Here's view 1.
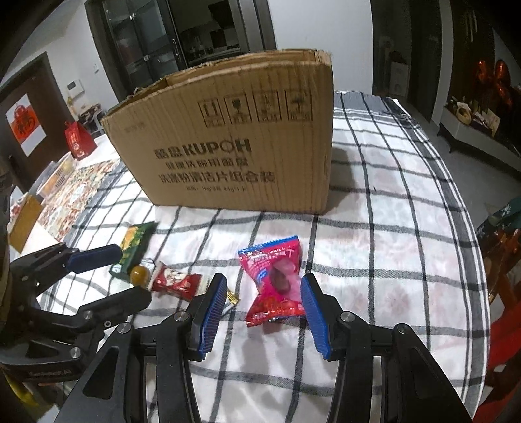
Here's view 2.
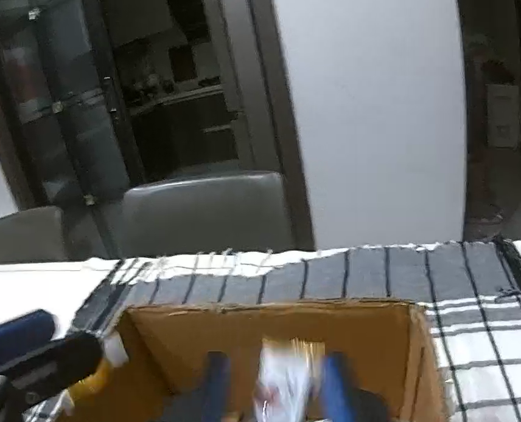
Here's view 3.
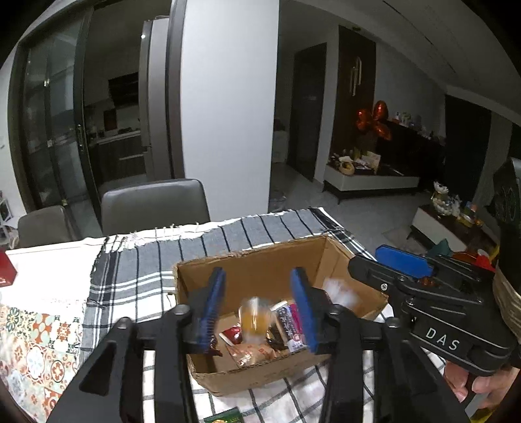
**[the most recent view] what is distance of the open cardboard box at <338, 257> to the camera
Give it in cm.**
The depth at the open cardboard box at <338, 257> is 28.4 cm.

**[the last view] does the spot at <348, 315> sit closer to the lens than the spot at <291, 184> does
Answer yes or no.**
yes

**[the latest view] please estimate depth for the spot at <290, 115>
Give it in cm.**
The camera sees the spot at <290, 115> at a depth of 309.9 cm.

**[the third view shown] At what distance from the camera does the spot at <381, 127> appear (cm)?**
Measured from the camera, the spot at <381, 127> is 198.2 cm away.

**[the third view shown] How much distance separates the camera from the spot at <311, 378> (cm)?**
The camera is separated from the spot at <311, 378> by 23.3 cm.

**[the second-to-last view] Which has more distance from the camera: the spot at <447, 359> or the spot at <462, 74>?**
From the camera's viewpoint, the farther of the spot at <462, 74> and the spot at <447, 359> is the spot at <462, 74>.

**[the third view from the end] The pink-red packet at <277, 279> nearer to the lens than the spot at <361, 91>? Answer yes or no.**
yes

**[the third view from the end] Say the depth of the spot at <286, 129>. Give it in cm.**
The photo places the spot at <286, 129> at a depth of 13.2 cm.

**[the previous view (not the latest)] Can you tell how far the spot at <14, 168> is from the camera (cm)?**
The range from the camera to the spot at <14, 168> is 174.3 cm.

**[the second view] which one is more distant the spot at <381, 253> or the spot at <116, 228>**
Out of the spot at <381, 253> and the spot at <116, 228>, the one further from the camera is the spot at <116, 228>.

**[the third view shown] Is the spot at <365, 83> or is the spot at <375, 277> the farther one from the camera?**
Of the spot at <365, 83> and the spot at <375, 277>, the one sitting further away is the spot at <365, 83>.

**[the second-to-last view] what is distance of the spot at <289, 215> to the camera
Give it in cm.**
The distance between the lens and the spot at <289, 215> is 65.5 cm.

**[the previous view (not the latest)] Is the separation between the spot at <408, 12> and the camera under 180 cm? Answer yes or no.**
yes

